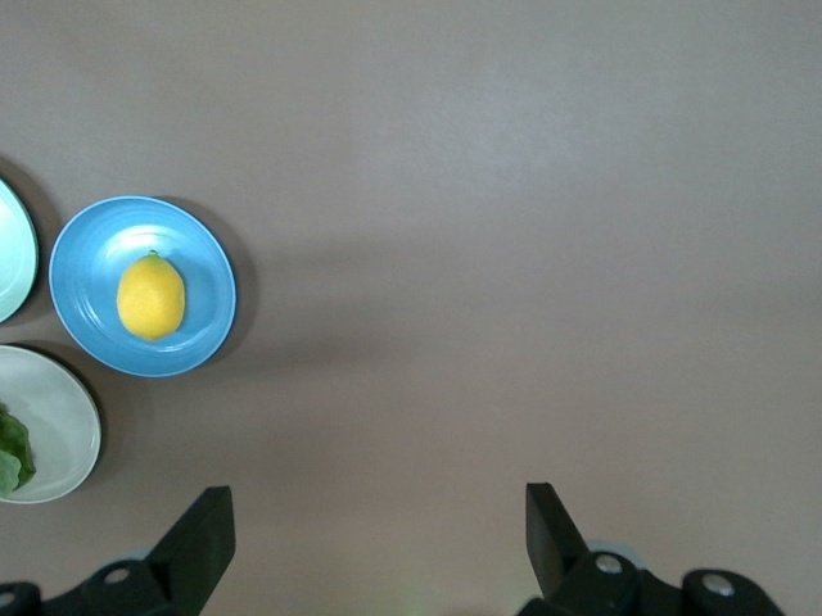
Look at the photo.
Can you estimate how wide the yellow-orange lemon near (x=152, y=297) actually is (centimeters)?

around 7 centimeters

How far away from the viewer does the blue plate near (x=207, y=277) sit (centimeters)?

around 54 centimeters

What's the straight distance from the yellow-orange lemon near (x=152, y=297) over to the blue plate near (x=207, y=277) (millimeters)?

around 62 millimeters

